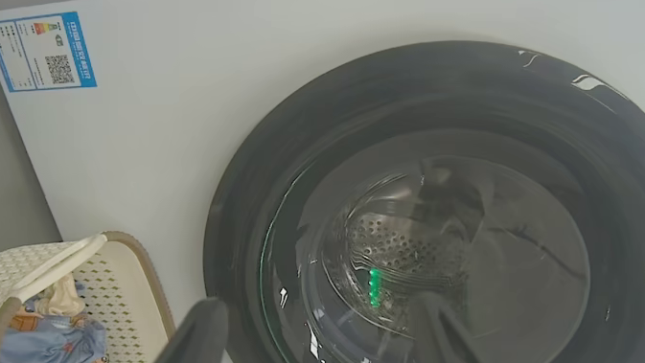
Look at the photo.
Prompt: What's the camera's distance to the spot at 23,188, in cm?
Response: Approximately 54.9 cm.

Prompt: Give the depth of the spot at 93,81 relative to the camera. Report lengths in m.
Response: It's about 0.483 m away.

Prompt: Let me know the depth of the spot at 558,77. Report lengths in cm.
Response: That's 38.0 cm.

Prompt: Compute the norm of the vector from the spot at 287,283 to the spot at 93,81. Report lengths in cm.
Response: They're about 28.2 cm apart.

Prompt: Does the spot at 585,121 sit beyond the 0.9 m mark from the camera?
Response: nope

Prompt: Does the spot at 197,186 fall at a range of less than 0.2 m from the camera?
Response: nope

